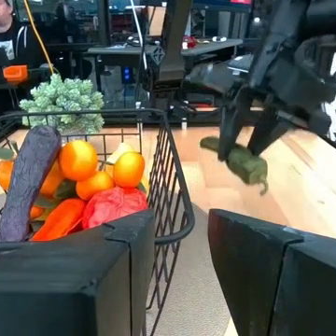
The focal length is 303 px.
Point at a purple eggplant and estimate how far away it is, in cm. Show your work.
Location: (30, 183)
Endpoints: (10, 179), (39, 190)
Size in the image = sqrt((39 - 10)**2 + (190 - 179)**2) = 31 px
Real size ~ 2.8 cm
Distance = focal length * real size / size in the image = 303 * 2.8 / 31 = 27.4 cm
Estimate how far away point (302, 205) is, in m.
0.43
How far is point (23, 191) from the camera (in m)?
0.27
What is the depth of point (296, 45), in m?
0.33
